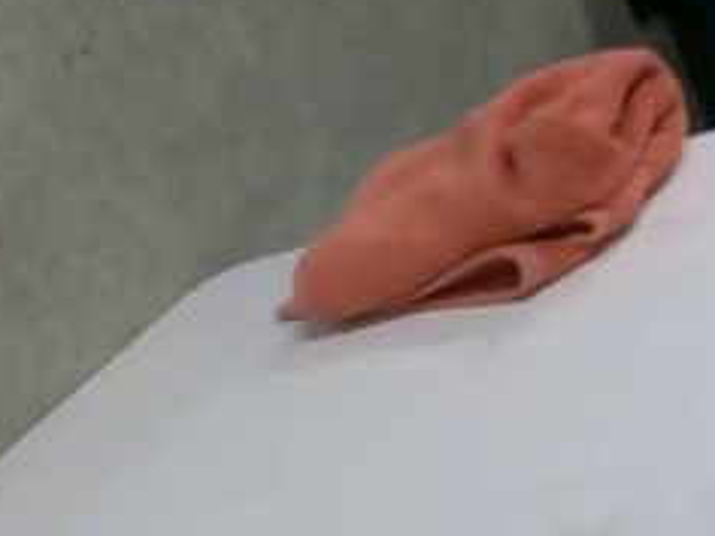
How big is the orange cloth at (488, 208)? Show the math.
True span ≈ 25.8 cm
Endpoints: (296, 319), (684, 95)
Span in pixels = √((684 - 296)² + (319 - 95)²) = 448 px
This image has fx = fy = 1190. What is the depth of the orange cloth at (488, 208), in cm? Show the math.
Distance from the camera = focal length · true span / span in pixels = 1190 · 25.8 / 448 = 68.5 cm
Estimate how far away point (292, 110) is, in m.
1.135
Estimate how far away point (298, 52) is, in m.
1.157
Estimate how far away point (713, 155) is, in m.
0.692
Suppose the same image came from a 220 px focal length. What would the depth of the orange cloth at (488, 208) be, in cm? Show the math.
Distance from the camera = focal length · true span / span in pixels = 220 · 25.8 / 448 = 12.7 cm
